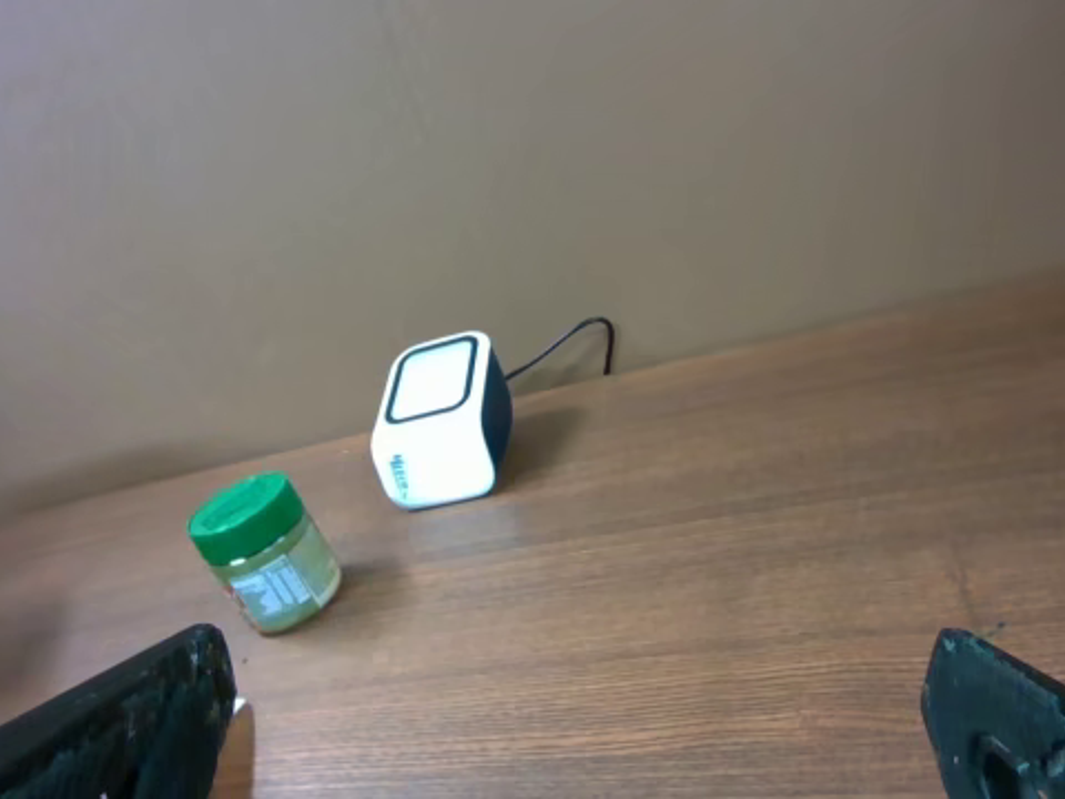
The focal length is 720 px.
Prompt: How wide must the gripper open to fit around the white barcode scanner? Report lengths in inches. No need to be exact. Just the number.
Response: 4

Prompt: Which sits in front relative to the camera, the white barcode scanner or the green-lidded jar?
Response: green-lidded jar

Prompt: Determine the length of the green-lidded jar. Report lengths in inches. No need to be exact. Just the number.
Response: 4

